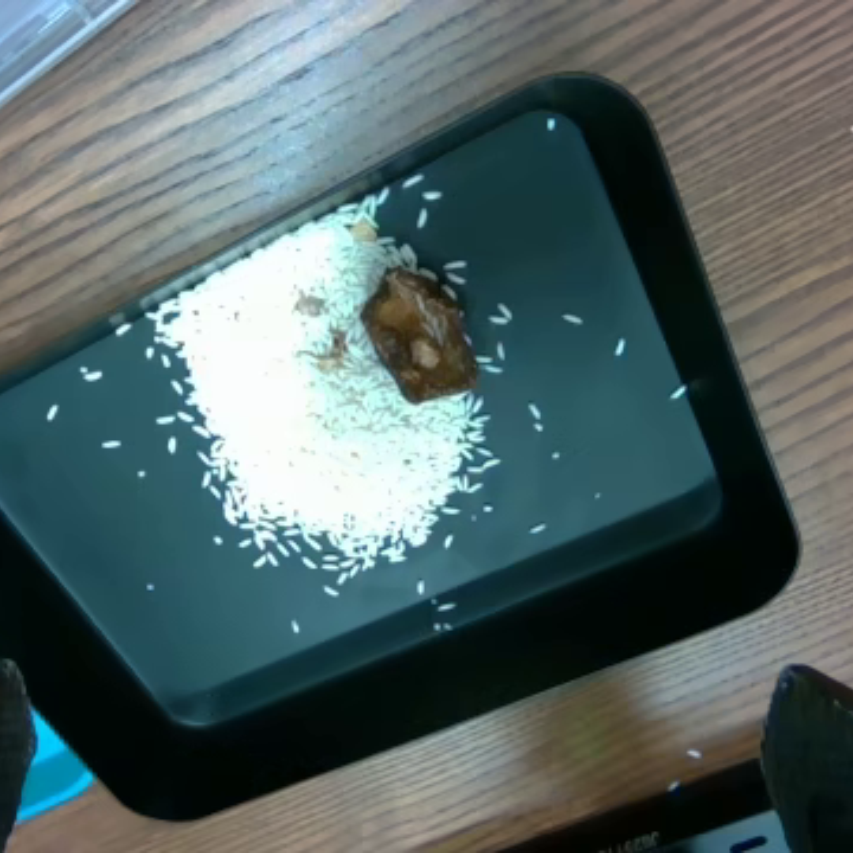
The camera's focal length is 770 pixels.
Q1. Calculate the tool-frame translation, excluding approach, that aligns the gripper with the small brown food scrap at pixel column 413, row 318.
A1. That's 0.2 inches right and 0.0 inches up.

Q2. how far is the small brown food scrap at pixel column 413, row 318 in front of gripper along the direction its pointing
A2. 6.3 inches more.

